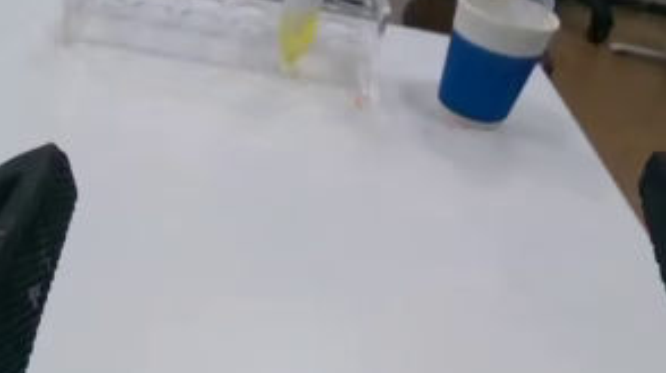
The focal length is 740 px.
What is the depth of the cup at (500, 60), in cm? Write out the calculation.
Real span ≈ 6.6 cm
Edge pixels: (452, 41), (532, 73)
Span in the image = √((532 - 452)² + (73 - 41)²) = 86 px
Distance from the camera = focal length · real span / span in the image = 740 · 6.6 / 86 = 56.8 cm
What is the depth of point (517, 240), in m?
0.47
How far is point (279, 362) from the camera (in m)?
0.35
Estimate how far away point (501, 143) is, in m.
0.57
